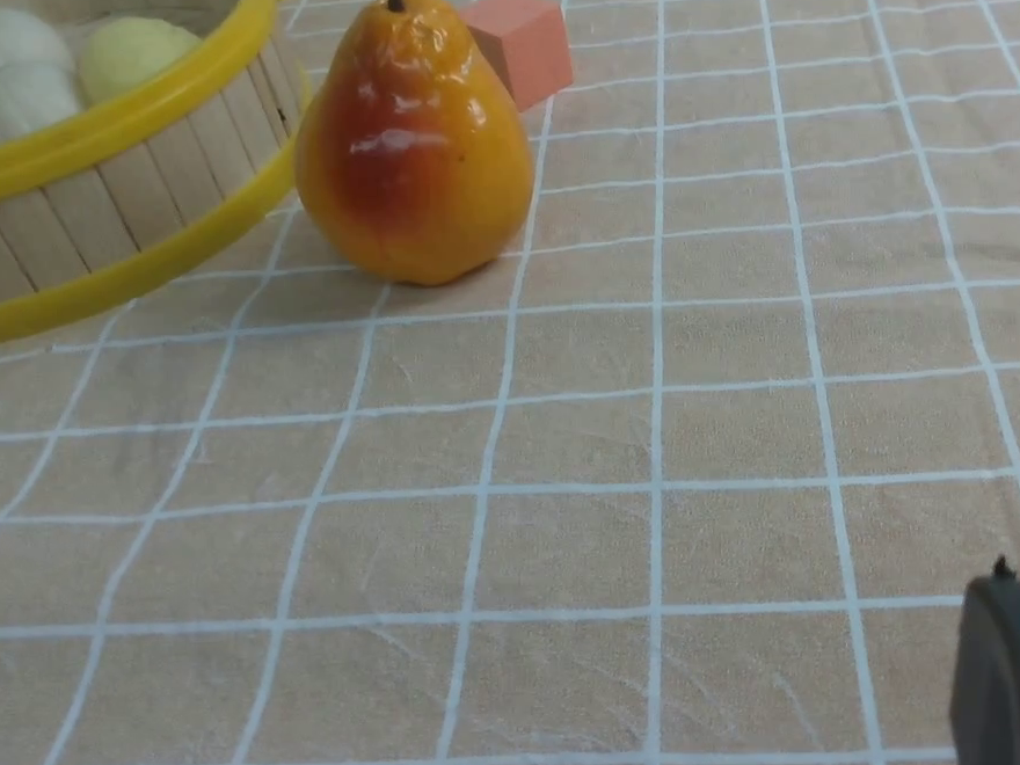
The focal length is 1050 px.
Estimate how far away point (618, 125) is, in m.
0.43
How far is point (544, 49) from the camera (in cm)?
44.1
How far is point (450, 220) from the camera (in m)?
0.34
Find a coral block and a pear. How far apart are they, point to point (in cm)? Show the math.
Coral block: at (515, 20), depth ≈ 42.9 cm
Pear: at (412, 139), depth ≈ 32.0 cm
Difference in the image plane ≈ 7.9 cm
Depth difference = 42.9 - 32.0 = 10.9 cm
Straight-line distance = √(difference in the image plane² + depth difference²) = √(7.9² + 10.9²) = 13.5 cm
